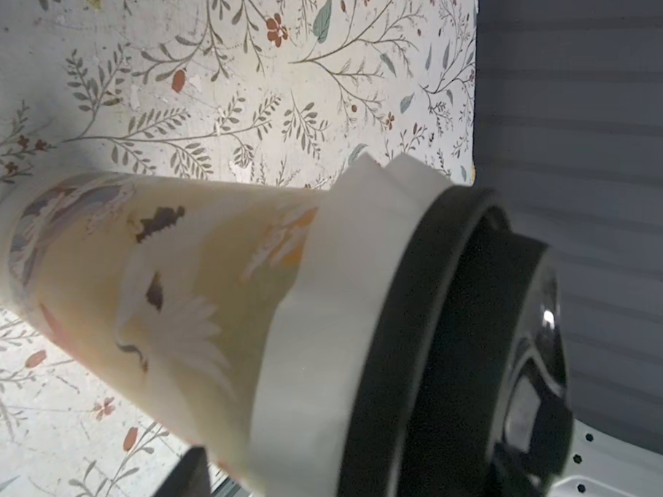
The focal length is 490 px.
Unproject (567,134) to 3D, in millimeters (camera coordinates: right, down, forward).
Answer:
(299, -137, 609)

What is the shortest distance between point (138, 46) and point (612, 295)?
25.74 inches

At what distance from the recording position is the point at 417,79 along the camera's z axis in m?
0.456

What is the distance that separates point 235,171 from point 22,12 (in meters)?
0.128

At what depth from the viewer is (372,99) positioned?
39.5cm

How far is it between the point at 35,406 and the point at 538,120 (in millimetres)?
605

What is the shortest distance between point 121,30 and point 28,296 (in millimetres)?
113

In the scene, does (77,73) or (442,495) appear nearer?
(442,495)

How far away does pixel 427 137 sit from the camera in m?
0.501

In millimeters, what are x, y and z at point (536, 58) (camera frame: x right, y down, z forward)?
(258, -225, 593)

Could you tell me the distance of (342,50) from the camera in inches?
13.58

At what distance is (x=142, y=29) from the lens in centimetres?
21.4

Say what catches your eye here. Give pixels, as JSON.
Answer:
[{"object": "leak-proof paper", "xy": [321, 299]}]

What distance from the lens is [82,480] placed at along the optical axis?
0.788ft

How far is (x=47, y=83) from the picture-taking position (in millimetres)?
186

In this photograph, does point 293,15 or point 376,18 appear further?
point 376,18

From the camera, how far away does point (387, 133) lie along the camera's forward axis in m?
0.427

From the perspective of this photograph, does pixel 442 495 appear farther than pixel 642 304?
No
